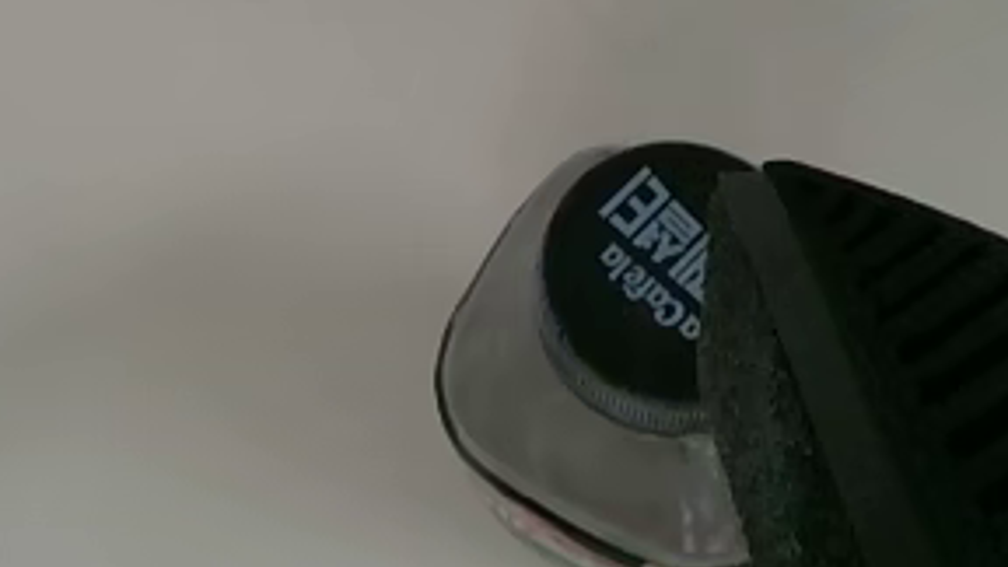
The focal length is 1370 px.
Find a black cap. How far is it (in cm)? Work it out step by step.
Position in the image: (628, 236)
Edge pixels: (610, 414), (657, 145)
Span in pixels = sqrt((657 - 610)^2 + (414 - 145)^2) = 273 px
Physical span: about 3.8 cm
Distance from the camera = focal length * physical span / span in pixels = 1370 * 3.8 / 273 = 19.1 cm
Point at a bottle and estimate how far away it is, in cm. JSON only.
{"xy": [575, 411], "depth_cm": 19.2}
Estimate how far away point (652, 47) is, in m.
0.382
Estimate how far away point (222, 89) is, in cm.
39.0
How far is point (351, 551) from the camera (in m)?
0.336
